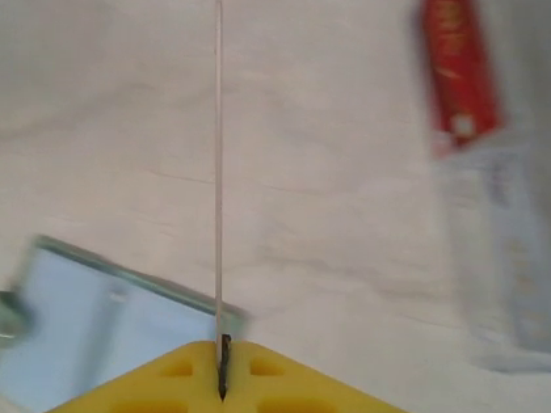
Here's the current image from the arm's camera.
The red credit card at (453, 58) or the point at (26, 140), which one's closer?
The red credit card at (453, 58)
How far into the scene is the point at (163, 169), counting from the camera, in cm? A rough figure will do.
33 cm
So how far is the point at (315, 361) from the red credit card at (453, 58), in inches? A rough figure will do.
7 in
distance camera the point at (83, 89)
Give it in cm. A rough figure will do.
35 cm
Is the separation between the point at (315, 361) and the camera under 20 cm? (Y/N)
N
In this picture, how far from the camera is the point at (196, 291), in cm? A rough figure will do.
31 cm
